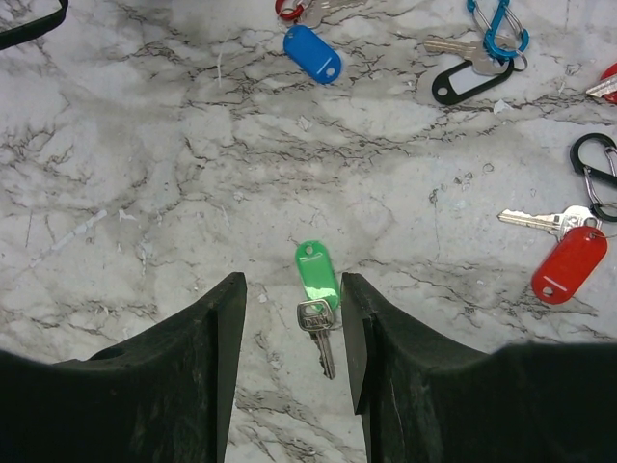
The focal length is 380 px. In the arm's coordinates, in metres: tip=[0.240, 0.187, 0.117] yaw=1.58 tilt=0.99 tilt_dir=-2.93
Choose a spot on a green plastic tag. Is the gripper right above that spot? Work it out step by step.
Green plastic tag: pixel (318, 277)
Where the gripper would land: (343, 272)
Offset right in the picture ≈ -0.016 m
Offset up in the picture ≈ -0.004 m
Picture right, in the arm's axes = (cos(yaw), sin(yaw)) = (cos(1.58), sin(1.58)) = (-0.009, 1.000)
Picture up, in the arm's axes = (-sin(yaw), cos(yaw)) = (-1.000, -0.009)
Move = offset right × picture right + offset up × picture up = -0.016 × (-0.009, 1.000) + (-0.004) × (-1.000, -0.009) = (0.004, -0.016) m
New position = tip + move = (0.240, 0.187) + (0.004, -0.016) = (0.244, 0.171) m
Length of the move = √(0.004² + (-0.016)²) = 0.016 m
Lined up (within 0.02 m)? 0.016 < 0.02, so yes
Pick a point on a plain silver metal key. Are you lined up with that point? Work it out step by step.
Plain silver metal key: pixel (315, 315)
Where the gripper would land: (343, 272)
Offset right in the picture ≈ -0.018 m
Offset up in the picture ≈ -0.029 m
Picture right, in the arm's axes = (cos(yaw), sin(yaw)) = (cos(1.58), sin(1.58)) = (-0.009, 1.000)
Picture up, in the arm's axes = (-sin(yaw), cos(yaw)) = (-1.000, -0.009)
Move = offset right × picture right + offset up × picture up = -0.018 × (-0.009, 1.000) + (-0.029) × (-1.000, -0.009) = (0.029, -0.018) m
New position = tip + move = (0.240, 0.187) + (0.029, -0.018) = (0.269, 0.169) m
Length of the move = √(0.029² + (-0.018)²) = 0.034 m
Lined up (within 0.02 m)? 0.034 ≥ 0.02, so no
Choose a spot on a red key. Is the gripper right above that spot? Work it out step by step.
Red key: pixel (581, 250)
Where the gripper would land: (343, 272)
Offset right in the picture ≈ 0.136 m
Offset up in the picture ≈ 0.012 m
Picture right, in the arm's axes = (cos(yaw), sin(yaw)) = (cos(1.58), sin(1.58)) = (-0.009, 1.000)
Picture up, in the arm's axes = (-sin(yaw), cos(yaw)) = (-1.000, -0.009)
Move = offset right × picture right + offset up × picture up = 0.136 × (-0.009, 1.000) + 0.012 × (-1.000, -0.009) = (-0.013, 0.136) m
New position = tip + move = (0.240, 0.187) + (-0.013, 0.136) = (0.227, 0.323) m
Length of the move = √((-0.013)² + 0.136²) = 0.137 m
Lined up (within 0.02 m)? 0.137 ≥ 0.02, so no
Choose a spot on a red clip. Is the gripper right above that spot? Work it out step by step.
Red clip: pixel (294, 14)
Where the gripper would land: (343, 272)
Offset right in the picture ≈ -0.028 m
Offset up in the picture ≈ 0.173 m
Picture right, in the arm's axes = (cos(yaw), sin(yaw)) = (cos(1.58), sin(1.58)) = (-0.009, 1.000)
Picture up, in the arm's axes = (-sin(yaw), cos(yaw)) = (-1.000, -0.009)
Move = offset right × picture right + offset up × picture up = -0.028 × (-0.009, 1.000) + 0.173 × (-1.000, -0.009) = (-0.173, -0.030) m
New position = tip + move = (0.240, 0.187) + (-0.173, -0.030) = (0.067, 0.157) m
Length of the move = √((-0.173)² + (-0.030)²) = 0.176 m
Lined up (within 0.02 m)? 0.176 ≥ 0.02, so no
